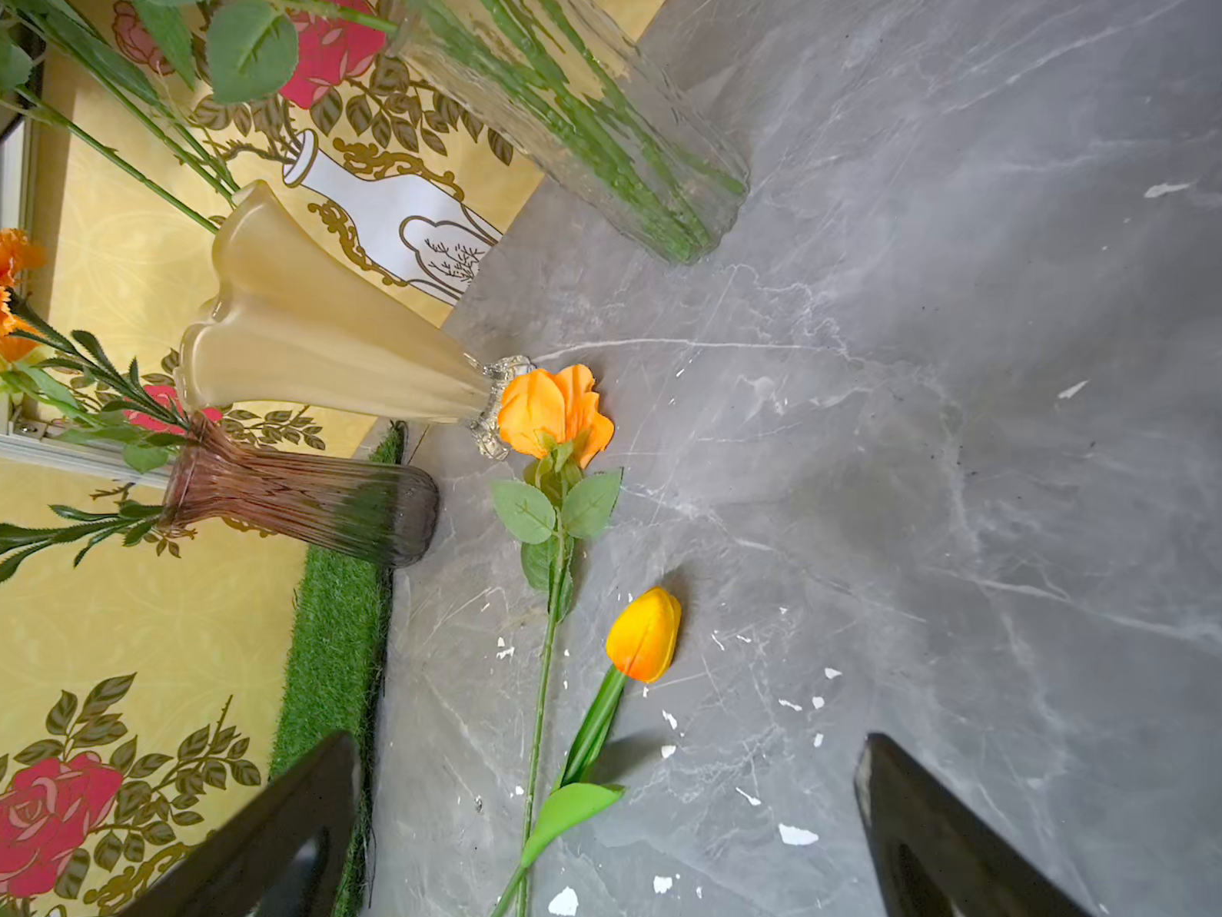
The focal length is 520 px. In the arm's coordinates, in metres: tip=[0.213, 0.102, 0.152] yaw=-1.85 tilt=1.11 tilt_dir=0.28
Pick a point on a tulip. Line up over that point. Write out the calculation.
Tulip: at (645, 634)
Where the gripper would land: (903, 731)
Gap right in the picture ≈ -0.101 m
Gap up in the picture ≈ 0.037 m
Picture right, in the arm's axes = (cos(yaw), sin(yaw)) = (cos(-1.85), sin(-1.85)) = (-0.276, -0.961)
Picture up, in the arm's axes = (-sin(yaw), cos(yaw)) = (0.961, -0.276)
Move = gap right × picture right + gap up × picture up = -0.101 × (-0.276, -0.961) + 0.037 × (0.961, -0.276) = (0.063, 0.087) m
Goal = tip + move = (0.213, 0.102) + (0.063, 0.087) = (0.276, 0.189) m
Length of the move = √(0.063² + 0.087²) = 0.107 m
Lined up already (within 0.02 m)? 0.107 ≥ 0.02, so no
